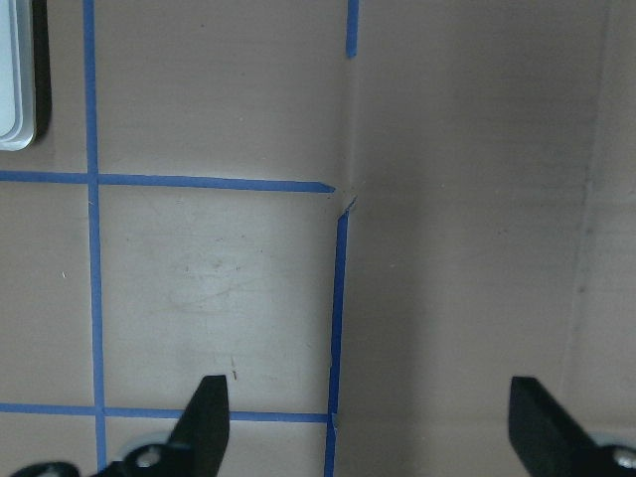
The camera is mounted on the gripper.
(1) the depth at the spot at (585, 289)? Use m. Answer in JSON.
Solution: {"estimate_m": 0.464}
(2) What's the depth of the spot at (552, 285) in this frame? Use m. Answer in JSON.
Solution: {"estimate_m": 0.462}
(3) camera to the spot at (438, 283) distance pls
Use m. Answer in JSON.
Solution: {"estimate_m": 0.459}
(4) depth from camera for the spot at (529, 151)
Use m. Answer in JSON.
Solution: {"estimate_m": 0.443}
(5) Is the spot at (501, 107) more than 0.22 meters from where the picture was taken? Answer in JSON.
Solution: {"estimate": true}
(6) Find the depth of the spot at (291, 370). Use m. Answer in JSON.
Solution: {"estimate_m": 0.467}
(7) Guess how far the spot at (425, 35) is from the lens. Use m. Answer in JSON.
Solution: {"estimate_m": 0.425}
